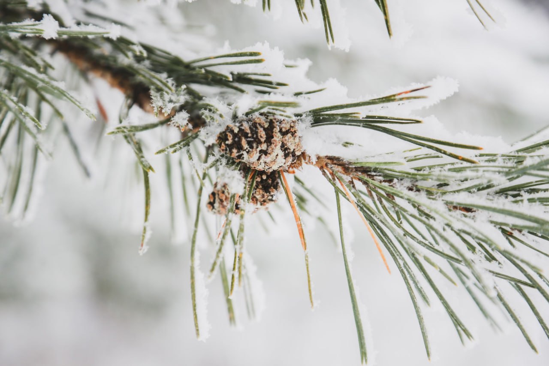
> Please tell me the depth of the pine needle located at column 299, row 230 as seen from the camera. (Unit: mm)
approximately 153 millimeters
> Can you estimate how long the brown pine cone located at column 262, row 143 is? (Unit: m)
approximately 0.031 meters
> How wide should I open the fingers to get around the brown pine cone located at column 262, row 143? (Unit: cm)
approximately 2.0 centimeters
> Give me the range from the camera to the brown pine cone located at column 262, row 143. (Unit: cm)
approximately 13.5 centimeters
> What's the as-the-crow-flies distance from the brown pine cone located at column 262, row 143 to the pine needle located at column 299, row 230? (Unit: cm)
approximately 4.1 centimeters
